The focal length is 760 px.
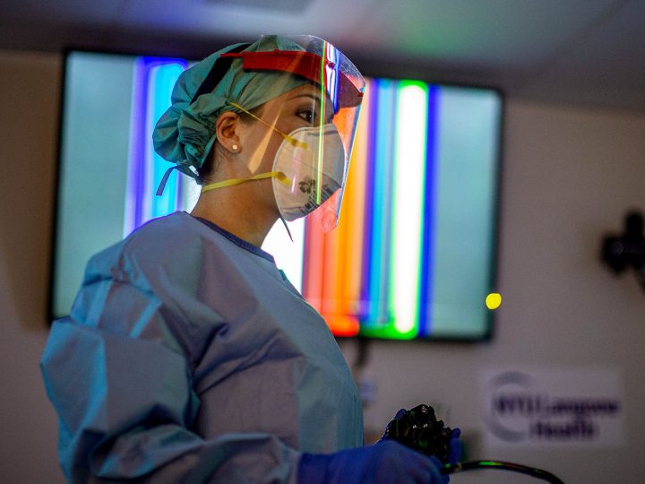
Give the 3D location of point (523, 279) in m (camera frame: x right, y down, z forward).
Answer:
(0.70, 0.13, 2.64)

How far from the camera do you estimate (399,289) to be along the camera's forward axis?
2.35 metres

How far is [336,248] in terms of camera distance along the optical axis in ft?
7.52

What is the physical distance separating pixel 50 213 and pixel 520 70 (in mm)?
1516

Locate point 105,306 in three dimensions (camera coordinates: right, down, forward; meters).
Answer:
(-0.27, 0.08, 0.96)

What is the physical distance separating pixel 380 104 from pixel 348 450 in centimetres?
159

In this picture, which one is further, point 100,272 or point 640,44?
point 640,44

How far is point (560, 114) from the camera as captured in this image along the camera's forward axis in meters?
2.74

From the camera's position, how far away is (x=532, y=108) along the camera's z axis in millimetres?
2711

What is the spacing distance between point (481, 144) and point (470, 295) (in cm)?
49

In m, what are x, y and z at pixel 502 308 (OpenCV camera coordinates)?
(0.62, 0.23, 2.61)

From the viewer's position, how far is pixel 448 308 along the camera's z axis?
2.41 metres

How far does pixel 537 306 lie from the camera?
2641 millimetres

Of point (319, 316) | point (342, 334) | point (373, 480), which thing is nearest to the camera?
point (373, 480)

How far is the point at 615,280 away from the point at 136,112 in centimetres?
175

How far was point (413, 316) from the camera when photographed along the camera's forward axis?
2378 mm

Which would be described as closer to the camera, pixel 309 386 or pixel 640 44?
pixel 309 386

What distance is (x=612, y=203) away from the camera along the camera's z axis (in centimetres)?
275

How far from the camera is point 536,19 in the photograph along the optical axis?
2.04 meters

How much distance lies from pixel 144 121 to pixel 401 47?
78cm

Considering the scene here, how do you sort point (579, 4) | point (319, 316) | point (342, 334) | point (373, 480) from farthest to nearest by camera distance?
1. point (342, 334)
2. point (579, 4)
3. point (319, 316)
4. point (373, 480)

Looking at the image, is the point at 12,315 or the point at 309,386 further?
the point at 12,315

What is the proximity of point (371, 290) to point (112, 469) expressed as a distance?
59.1 inches
